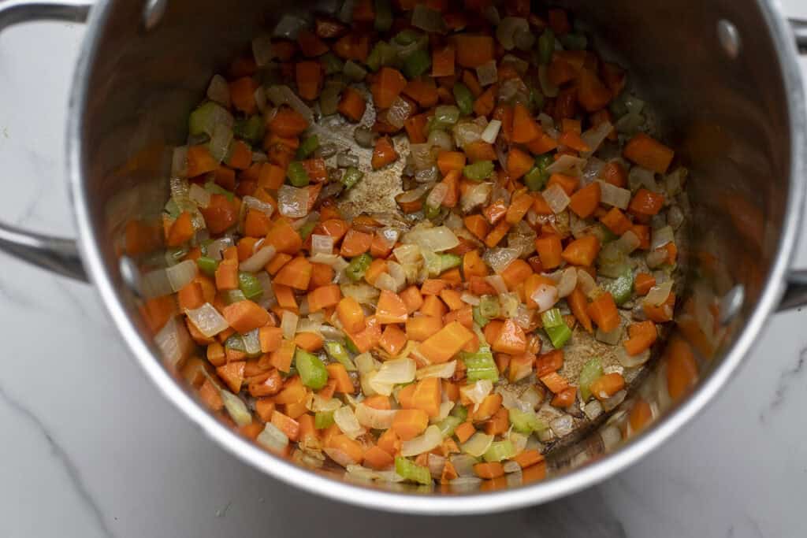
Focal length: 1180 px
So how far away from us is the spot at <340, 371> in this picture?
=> 405 mm
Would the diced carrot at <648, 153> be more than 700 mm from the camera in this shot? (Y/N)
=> N
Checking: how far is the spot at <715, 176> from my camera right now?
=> 404 mm
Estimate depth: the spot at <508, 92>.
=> 428 mm
